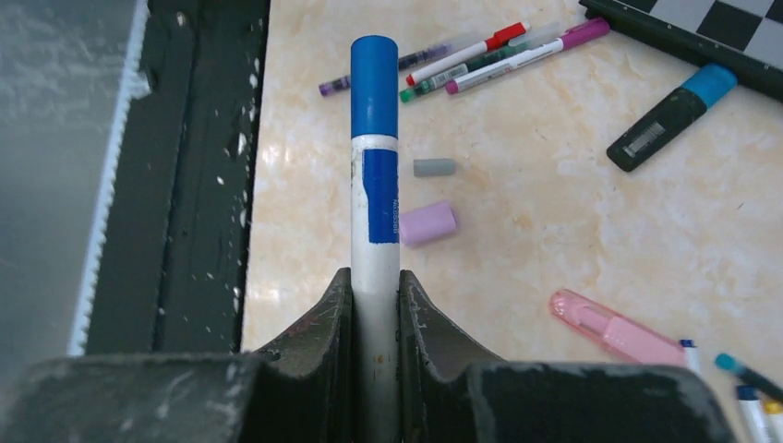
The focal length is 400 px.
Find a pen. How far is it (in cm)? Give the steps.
Position in the image: (594, 28)
Opposite edges: (446, 87), (607, 23)
Apparent size = sqrt((607 - 446)^2 + (87 - 23)^2) = 173 px
Actual size: about 14.0 cm
Distance = focal length * actual size / apparent size = 400 * 14.0 / 173 = 32.4 cm
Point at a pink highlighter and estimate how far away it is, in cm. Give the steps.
Position in the image: (632, 341)
Opposite edges: (608, 351), (624, 318)
Apparent size = sqrt((624 - 608)^2 + (351 - 318)^2) = 37 px
Actual size: about 2.4 cm
Distance = focal length * actual size / apparent size = 400 * 2.4 / 37 = 25.9 cm
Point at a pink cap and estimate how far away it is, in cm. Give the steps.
Position in the image: (427, 223)
Opposite edges: (421, 207), (431, 239)
Apparent size = sqrt((431 - 421)^2 + (239 - 207)^2) = 34 px
Actual size: about 2.4 cm
Distance = focal length * actual size / apparent size = 400 * 2.4 / 34 = 28.2 cm
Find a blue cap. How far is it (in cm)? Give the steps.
Position in the image: (373, 50)
Opposite edges: (374, 35), (374, 134)
Apparent size = 134 - 35 = 99 px
Actual size: about 3.1 cm
Distance = focal length * actual size / apparent size = 400 * 3.1 / 99 = 12.5 cm
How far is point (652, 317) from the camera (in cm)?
26.7
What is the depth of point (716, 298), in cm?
26.6
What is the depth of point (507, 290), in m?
0.282
